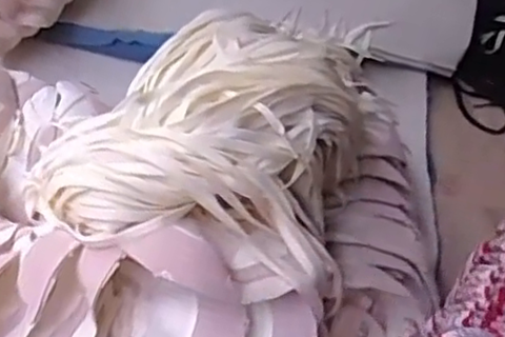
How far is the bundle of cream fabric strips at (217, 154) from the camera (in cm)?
61.5
